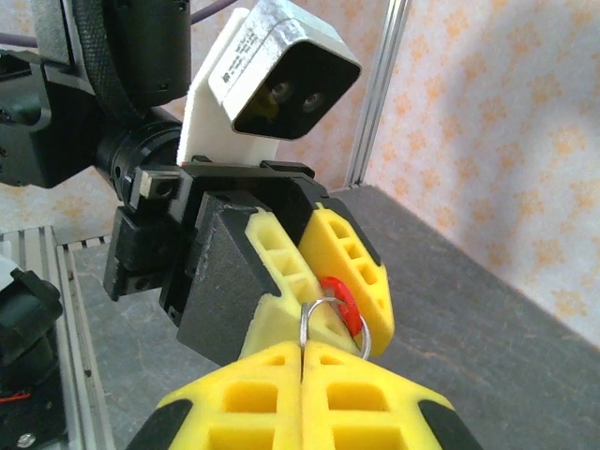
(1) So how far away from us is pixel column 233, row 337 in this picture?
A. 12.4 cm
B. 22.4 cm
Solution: A
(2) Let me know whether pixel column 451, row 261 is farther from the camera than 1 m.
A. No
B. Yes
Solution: A
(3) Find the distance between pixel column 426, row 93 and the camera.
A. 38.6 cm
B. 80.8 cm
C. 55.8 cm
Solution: B
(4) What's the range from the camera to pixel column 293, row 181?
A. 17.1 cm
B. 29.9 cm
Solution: A
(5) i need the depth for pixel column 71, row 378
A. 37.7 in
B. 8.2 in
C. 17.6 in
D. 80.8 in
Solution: C
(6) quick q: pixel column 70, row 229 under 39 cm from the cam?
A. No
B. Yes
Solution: A
